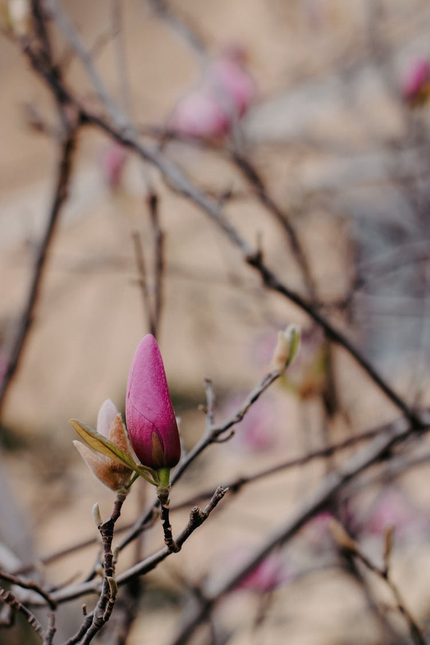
Who's farther from the camera here, the slender branch at (199,200) or the point at (219,432)?
Answer:
the slender branch at (199,200)
Say the depth of the point at (154,456). Roughly is fine.
Answer:
0.35 meters
The point at (143,433) is how far from the camera? Roughly is fine.
Answer:
0.36 meters
what is distance of the point at (284,357) to the camera
Roughly is fine.
Answer:
0.42 meters
